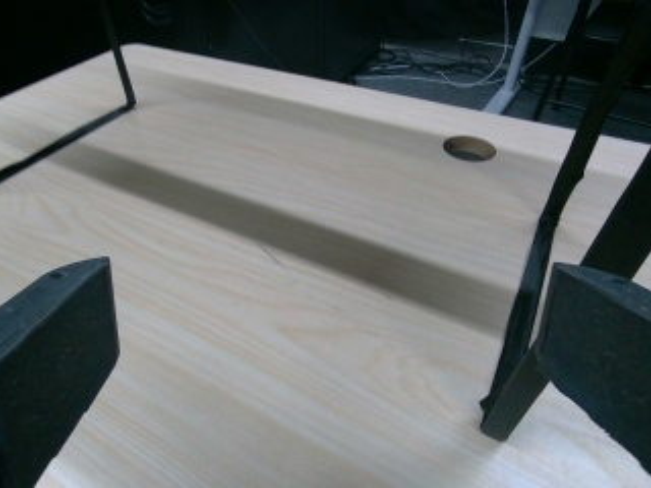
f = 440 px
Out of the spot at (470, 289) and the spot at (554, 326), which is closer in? The spot at (554, 326) is the nearer one.
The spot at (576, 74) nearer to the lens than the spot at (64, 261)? nope
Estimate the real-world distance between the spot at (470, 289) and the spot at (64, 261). approx 29.7 centimetres
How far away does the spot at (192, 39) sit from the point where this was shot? It's roughly 170.4 centimetres from the lens.
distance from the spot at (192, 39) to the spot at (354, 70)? Close to 74.9 centimetres.
